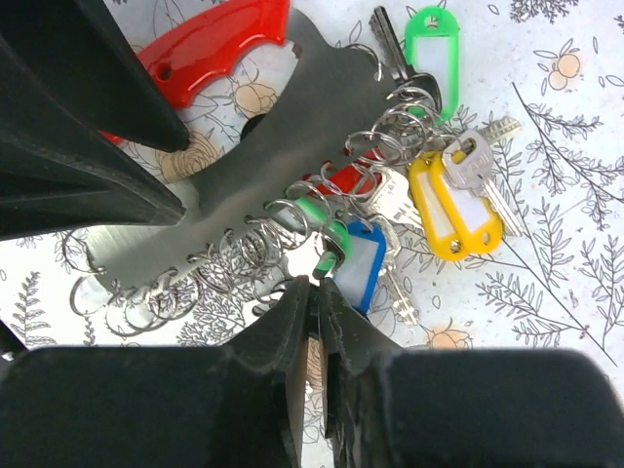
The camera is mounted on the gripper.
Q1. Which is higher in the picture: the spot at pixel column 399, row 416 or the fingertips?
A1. the fingertips

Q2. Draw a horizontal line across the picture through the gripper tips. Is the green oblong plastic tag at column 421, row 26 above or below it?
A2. above

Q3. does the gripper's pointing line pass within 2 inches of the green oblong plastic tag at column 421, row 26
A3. nope

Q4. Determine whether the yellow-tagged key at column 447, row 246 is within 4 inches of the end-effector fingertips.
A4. yep

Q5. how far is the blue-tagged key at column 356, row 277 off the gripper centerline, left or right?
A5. right 0.7 inches

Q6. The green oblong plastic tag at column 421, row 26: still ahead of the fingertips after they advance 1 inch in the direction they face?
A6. yep

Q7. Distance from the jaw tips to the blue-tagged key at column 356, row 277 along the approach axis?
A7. 0.4 inches

